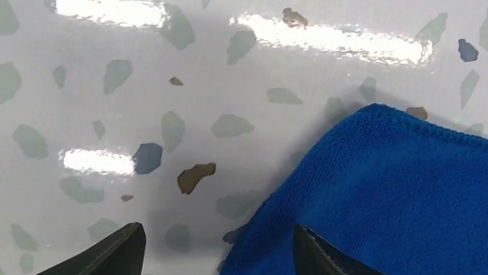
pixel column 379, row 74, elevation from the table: 0.0 centimetres.
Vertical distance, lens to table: 14.8 centimetres.
